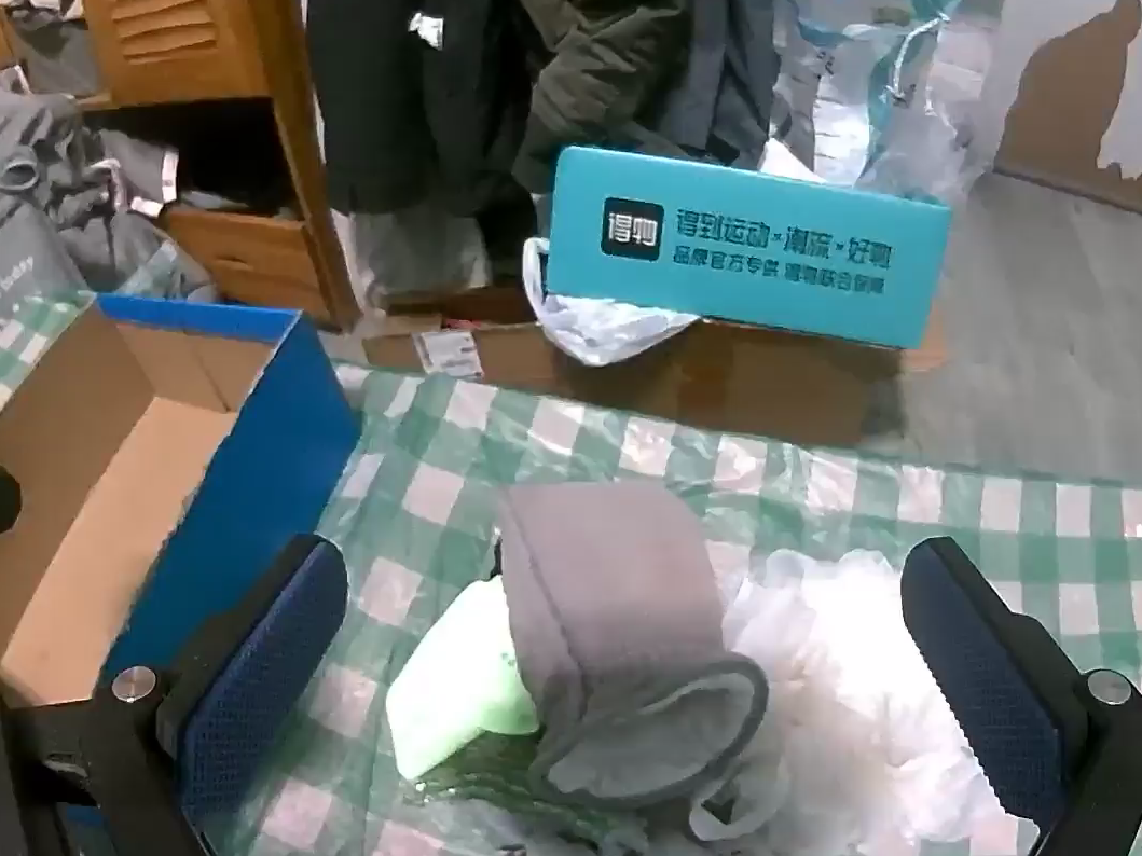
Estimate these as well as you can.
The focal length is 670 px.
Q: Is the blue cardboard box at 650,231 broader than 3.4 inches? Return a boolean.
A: true
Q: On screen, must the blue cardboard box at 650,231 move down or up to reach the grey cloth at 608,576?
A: down
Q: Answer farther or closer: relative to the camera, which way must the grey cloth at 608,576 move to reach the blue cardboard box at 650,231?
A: farther
